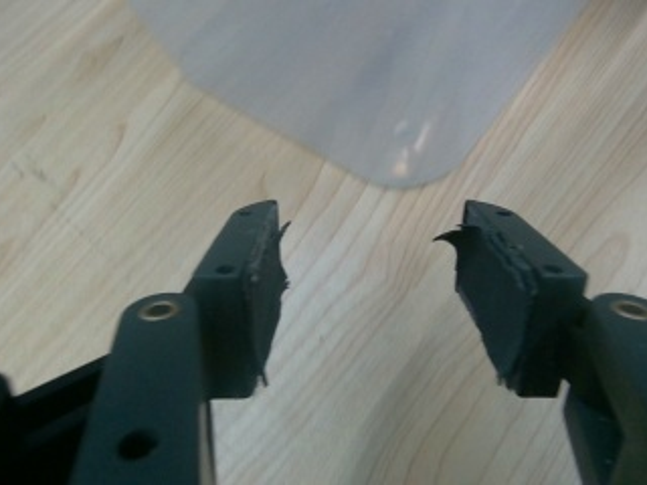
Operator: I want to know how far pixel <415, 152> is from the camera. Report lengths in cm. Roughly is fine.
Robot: 18
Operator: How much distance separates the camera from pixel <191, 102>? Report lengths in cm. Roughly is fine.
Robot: 23
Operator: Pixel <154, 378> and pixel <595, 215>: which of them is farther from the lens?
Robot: pixel <595, 215>
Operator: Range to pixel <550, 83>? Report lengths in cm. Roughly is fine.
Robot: 18
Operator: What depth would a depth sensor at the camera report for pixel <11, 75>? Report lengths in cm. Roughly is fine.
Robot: 29
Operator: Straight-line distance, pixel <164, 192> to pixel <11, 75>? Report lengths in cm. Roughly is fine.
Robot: 17
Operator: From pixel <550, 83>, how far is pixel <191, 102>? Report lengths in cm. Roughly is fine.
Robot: 17
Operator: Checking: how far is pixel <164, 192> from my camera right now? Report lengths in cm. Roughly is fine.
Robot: 21
